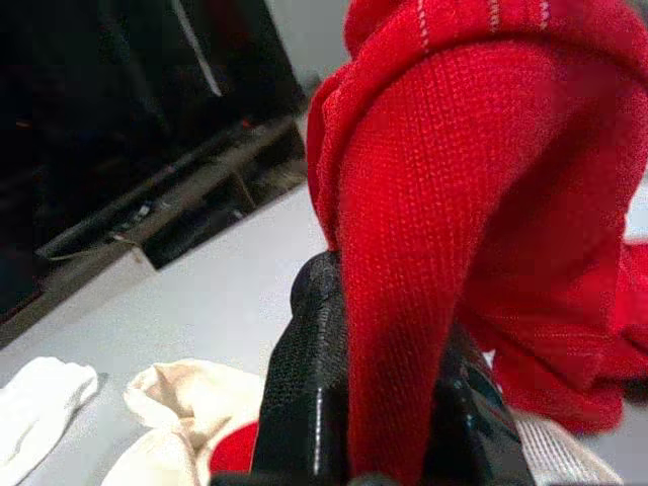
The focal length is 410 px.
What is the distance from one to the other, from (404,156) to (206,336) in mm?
442

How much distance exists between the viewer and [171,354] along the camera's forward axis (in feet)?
1.480

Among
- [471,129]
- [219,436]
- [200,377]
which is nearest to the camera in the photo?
[471,129]

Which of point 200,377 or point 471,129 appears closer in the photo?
point 471,129

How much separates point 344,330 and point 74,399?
474mm

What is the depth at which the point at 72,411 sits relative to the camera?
42.1 centimetres

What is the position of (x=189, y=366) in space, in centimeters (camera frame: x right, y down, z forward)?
(-11.1, 9.9, 33.2)

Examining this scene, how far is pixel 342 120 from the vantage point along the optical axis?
2.37 inches

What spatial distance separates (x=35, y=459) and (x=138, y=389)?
0.178 m

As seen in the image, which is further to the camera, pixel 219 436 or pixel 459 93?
pixel 219 436

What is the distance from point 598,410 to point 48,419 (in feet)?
1.533

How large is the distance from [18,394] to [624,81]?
0.583 metres

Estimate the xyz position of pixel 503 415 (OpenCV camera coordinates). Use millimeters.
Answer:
(26, 26, 61)

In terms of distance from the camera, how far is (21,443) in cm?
38.8

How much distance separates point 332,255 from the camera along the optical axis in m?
0.077

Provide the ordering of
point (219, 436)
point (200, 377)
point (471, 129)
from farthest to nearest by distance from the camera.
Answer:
1. point (200, 377)
2. point (219, 436)
3. point (471, 129)

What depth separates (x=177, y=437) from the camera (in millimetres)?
232

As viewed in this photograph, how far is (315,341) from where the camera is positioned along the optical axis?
0.203 ft

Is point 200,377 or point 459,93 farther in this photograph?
point 200,377

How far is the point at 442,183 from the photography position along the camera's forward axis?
53 mm

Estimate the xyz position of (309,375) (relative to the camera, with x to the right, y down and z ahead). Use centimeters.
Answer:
(-0.3, 1.9, 5.9)

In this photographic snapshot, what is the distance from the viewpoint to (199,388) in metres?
0.318

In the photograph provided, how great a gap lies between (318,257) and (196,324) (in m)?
0.442
